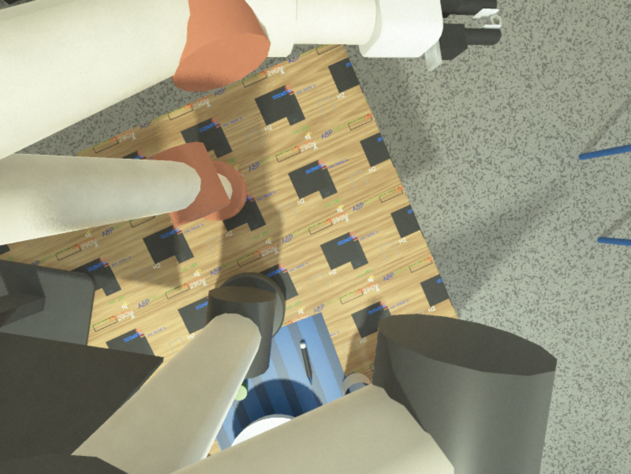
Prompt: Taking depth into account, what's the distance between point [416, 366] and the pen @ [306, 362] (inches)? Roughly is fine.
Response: 22 inches

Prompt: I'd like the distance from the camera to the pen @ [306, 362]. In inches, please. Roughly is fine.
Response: 28 inches

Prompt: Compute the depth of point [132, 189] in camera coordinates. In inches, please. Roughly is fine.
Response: 14 inches

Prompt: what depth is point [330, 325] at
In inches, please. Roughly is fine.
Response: 29 inches

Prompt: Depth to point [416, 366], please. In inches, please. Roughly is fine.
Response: 8 inches

